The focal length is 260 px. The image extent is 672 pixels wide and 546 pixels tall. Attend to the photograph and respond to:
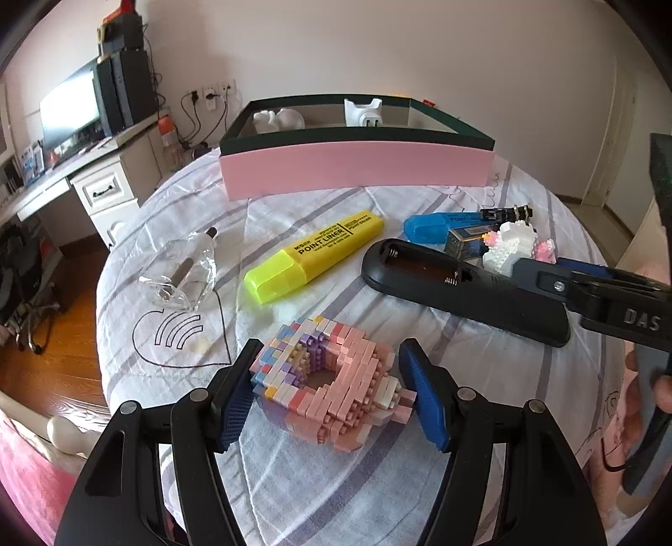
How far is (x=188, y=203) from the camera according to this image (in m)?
0.216

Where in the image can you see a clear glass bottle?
(181, 273)

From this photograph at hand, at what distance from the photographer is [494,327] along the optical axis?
12.6 cm

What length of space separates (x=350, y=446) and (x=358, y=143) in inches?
8.47

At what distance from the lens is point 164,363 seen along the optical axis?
0.366 feet

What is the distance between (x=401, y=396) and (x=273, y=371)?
4.9 cm

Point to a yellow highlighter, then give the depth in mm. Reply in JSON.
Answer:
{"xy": [315, 256], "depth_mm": 150}

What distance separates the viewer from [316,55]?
90.5cm

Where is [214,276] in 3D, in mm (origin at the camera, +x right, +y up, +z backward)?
(-73, 0, -153)

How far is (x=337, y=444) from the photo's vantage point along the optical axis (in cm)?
7.5

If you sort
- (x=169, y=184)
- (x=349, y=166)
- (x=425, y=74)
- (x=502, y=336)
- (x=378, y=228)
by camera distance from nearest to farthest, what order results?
(x=502, y=336) → (x=378, y=228) → (x=349, y=166) → (x=169, y=184) → (x=425, y=74)

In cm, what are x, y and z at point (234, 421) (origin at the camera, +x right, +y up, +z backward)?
(-3.3, -5.0, -7.5)

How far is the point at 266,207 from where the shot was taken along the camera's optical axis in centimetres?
20.7

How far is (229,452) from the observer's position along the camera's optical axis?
8.5 cm

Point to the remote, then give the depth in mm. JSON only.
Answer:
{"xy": [462, 290], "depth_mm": 131}

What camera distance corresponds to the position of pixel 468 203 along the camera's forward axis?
21.9cm

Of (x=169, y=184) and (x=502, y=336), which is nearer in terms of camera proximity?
(x=502, y=336)

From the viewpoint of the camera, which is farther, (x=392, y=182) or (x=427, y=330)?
(x=392, y=182)

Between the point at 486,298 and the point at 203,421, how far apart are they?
0.479ft

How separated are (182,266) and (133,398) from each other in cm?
8.6

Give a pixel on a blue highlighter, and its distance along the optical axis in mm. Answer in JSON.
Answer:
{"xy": [437, 224], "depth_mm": 171}
